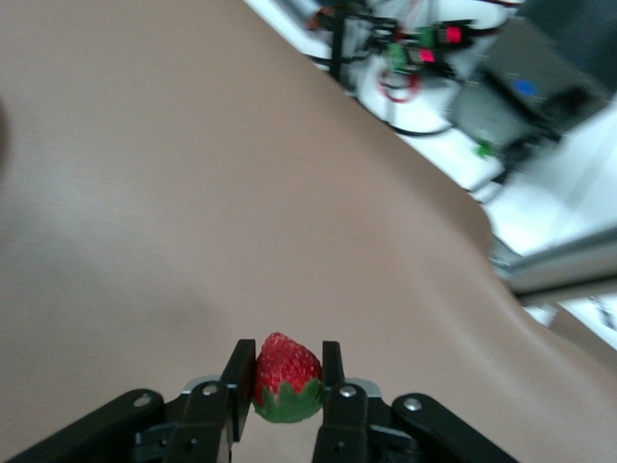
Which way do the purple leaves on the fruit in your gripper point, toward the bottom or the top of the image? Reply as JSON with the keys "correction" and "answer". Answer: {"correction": "The leaves are green, not purple.", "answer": "toward the bottom"}
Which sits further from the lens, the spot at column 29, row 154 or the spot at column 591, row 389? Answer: The spot at column 591, row 389
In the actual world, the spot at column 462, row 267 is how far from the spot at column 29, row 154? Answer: 388 millimeters
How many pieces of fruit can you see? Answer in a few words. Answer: Just one
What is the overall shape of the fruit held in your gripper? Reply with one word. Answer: Conical
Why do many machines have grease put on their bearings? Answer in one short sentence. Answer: Grease reduces friction and wear between the moving parts.
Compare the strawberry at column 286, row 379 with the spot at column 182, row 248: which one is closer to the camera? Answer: The strawberry at column 286, row 379
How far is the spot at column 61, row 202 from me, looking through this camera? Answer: 291 millimeters
